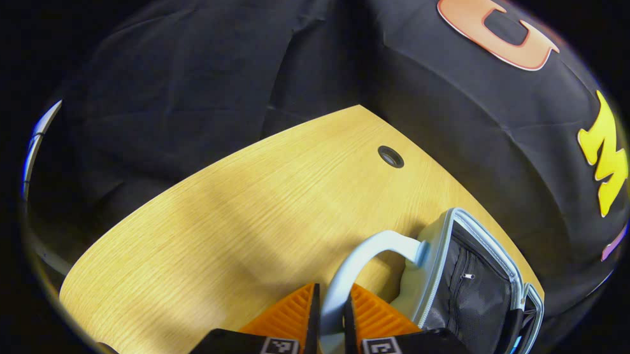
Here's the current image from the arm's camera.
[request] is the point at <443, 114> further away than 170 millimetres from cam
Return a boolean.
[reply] true
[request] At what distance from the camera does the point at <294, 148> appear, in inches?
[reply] It's 8.7 inches away.
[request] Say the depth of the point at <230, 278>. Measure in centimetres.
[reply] That's 11.4 centimetres.
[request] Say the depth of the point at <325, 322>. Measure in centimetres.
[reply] About 9.0 centimetres from the camera.
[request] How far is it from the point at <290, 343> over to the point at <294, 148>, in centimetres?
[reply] About 20.2 centimetres, straight-line.
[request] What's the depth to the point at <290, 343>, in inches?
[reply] Roughly 2.1 inches.
